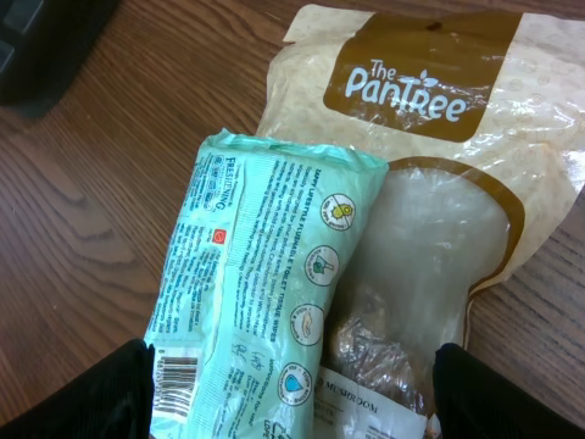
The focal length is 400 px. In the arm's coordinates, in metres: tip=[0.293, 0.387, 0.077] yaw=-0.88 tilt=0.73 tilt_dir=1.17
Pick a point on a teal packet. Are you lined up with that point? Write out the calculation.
Teal packet: at (280, 195)
Where the gripper would land if lowered straight down: (360, 342)
Offset right in the picture: about -0.020 m
Offset up in the picture: about 0.051 m
Picture right, in the arm's axes = (cos(yaw), sin(yaw)) = (cos(-0.88), sin(-0.88)) = (0.637, -0.771)
Picture up, in the arm's axes = (-sin(yaw), cos(yaw)) = (0.771, 0.637)
Move = offset right * picture right + offset up * picture up = -0.020 * (0.637, -0.771) + 0.051 * (0.771, 0.637) = (0.027, 0.048) m
Target = tip + move = (0.293, 0.387) + (0.027, 0.048) = (0.320, 0.435) m
Length of the move = sqrt(0.027^2 + 0.048^2) = 0.055 m
Lined up (within 0.02 m)? 0.055 >= 0.02, so no
